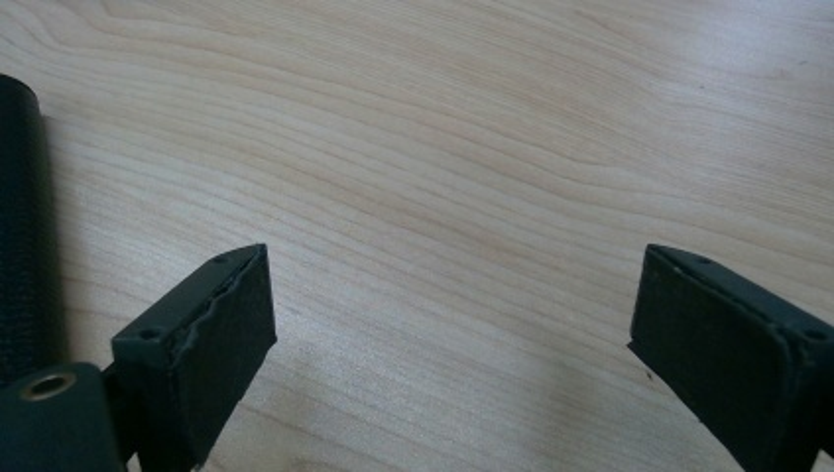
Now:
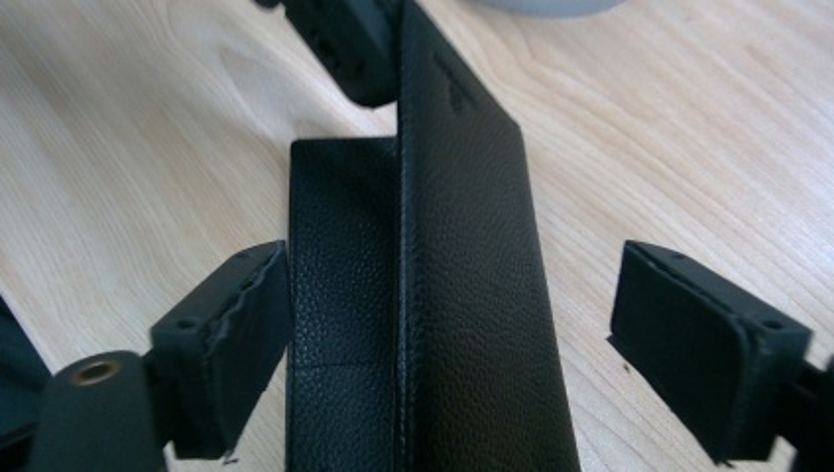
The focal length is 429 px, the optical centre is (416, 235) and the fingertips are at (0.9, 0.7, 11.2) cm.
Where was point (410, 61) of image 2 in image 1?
out of view
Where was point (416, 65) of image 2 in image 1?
out of view
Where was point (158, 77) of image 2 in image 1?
out of view
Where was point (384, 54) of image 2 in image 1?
out of view
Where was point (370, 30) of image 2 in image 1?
out of view
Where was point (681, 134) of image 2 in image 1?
[297, 37]
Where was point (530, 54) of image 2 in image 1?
[106, 12]
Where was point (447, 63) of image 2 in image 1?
out of view
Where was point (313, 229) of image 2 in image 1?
out of view
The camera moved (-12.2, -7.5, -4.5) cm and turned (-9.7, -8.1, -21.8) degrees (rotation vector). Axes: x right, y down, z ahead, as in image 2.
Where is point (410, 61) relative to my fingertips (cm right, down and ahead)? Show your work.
Same point in image 1: out of view, so can't triangulate
Estimated depth ≈ 12.8 cm
Right of the camera = (x - centre x) * depth / focal length = (410 - 416) * 12.8 / 429 = -0.2 cm
Down from the camera = (y - centre y) * depth / focal length = (61 - 235) * 12.8 / 429 = -5.2 cm
From the fingertips = (right, down, depth) - fingertips = (-0.2, -5.2, 12.8) - (0.9, 0.7, 11.2) = (-1.1, -5.9, 1.6) cm
Between the fingers? no
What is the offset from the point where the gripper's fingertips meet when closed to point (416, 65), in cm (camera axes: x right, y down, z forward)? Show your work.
Same point in image 1: out of view, so can't triangulate
Estimated depth ≈ 12.8 cm
Right of the camera = (x - centre x) * depth / focal length = (416 - 416) * 12.8 / 429 = 0.0 cm
Down from the camera = (y - centre y) * depth / focal length = (65 - 235) * 12.8 / 429 = -5.1 cm
From the fingertips = (right, down, depth) - fingertips = (0.0, -5.1, 12.8) - (0.9, 0.7, 11.2) = (-0.9, -5.8, 1.6) cm
Between the fingers? no
